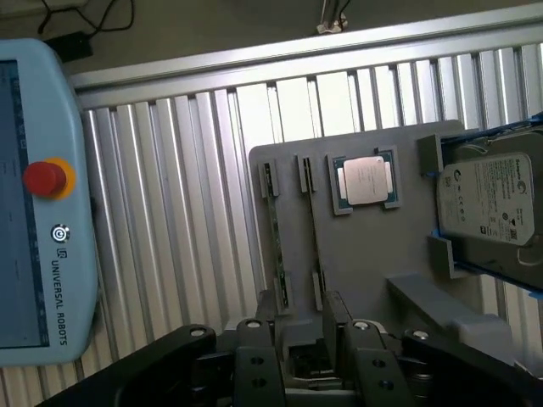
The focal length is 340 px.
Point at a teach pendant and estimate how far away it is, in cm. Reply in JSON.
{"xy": [38, 281], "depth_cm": 30.5}
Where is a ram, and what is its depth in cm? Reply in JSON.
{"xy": [277, 242], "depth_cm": 32.4}
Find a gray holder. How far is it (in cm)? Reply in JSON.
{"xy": [373, 255], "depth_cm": 32.5}
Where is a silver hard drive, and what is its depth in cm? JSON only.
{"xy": [491, 199], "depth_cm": 23.5}
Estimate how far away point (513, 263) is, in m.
0.222
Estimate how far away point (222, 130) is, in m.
0.331
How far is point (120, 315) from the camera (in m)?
0.341
